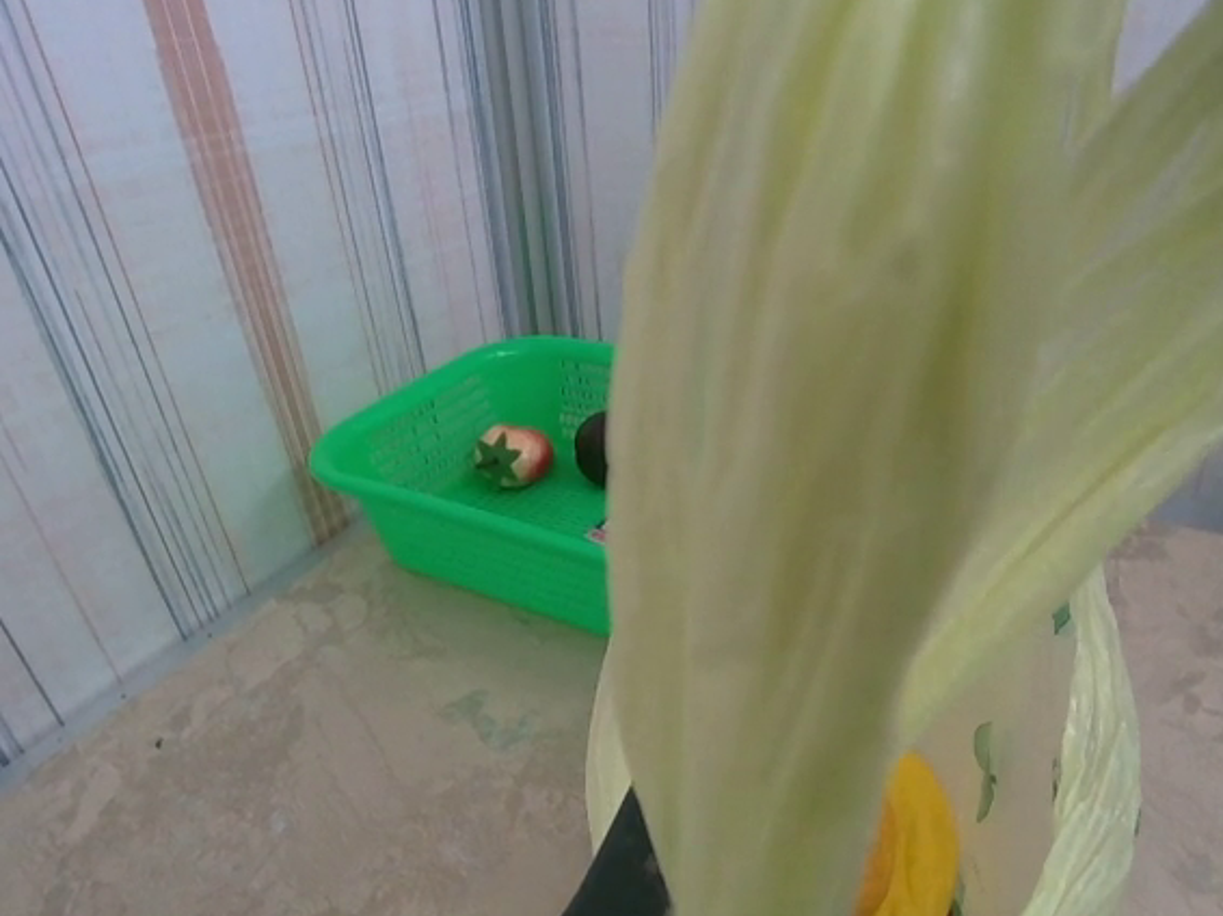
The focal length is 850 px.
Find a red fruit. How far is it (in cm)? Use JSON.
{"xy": [511, 459], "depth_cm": 67.5}
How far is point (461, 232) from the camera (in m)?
0.768
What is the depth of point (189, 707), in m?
0.502
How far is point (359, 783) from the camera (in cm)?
45.0
